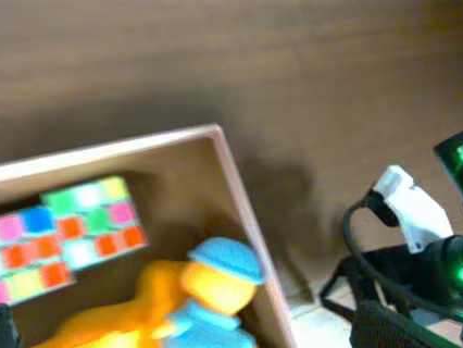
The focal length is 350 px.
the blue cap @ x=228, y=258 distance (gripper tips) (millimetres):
144
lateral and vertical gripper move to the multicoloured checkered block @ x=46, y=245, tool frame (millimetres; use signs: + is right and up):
-95, -62
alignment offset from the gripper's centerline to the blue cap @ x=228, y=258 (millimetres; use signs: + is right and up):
28, -69
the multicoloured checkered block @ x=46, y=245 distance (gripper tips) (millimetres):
171
